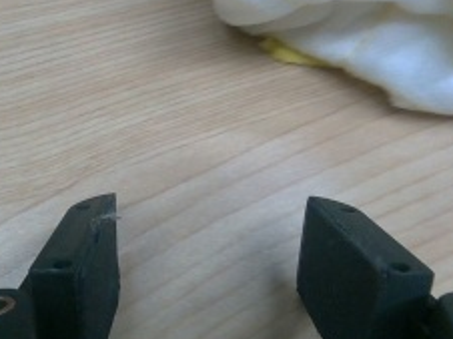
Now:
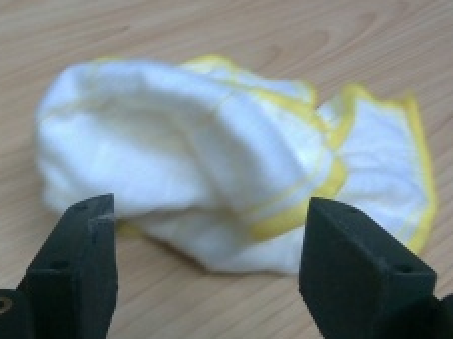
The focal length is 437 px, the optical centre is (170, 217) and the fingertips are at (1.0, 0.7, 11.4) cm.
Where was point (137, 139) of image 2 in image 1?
out of view
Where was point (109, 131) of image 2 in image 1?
out of view
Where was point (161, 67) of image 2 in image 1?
out of view
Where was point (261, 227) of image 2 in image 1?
out of view
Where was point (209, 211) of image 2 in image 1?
[417, 16]
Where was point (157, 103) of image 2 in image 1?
out of view
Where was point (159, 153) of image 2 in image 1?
out of view
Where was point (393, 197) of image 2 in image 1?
out of view
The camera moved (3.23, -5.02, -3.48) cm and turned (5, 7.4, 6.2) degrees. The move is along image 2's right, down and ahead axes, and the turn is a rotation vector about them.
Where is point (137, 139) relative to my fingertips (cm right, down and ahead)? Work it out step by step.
Same point in image 1: out of view, so can't triangulate
Depth ~ 15.6 cm
Right of the camera = (x - centre x) * depth / focal length = (137 - 170) * 15.6 / 437 = -1.2 cm
Down from the camera = (y - centre y) * depth / focal length = (139 - 217) * 15.6 / 437 = -2.8 cm
Offset = (right, down, depth) - fingertips = (-1.2, -2.8, 15.6) - (1.0, 0.7, 11.4) = (-2.2, -3.5, 4.2) cm
Between the fingers? no
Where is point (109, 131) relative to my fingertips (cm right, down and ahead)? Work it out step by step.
Same point in image 1: out of view, so can't triangulate
Depth ~ 15.5 cm
Right of the camera = (x - centre x) * depth / focal length = (109 - 170) * 15.5 / 437 = -2.2 cm
Down from the camera = (y - centre y) * depth / focal length = (131 - 217) * 15.5 / 437 = -3.1 cm
Offset = (right, down, depth) - fingertips = (-2.2, -3.1, 15.5) - (1.0, 0.7, 11.4) = (-3.2, -3.8, 4.1) cm
Between the fingers? no
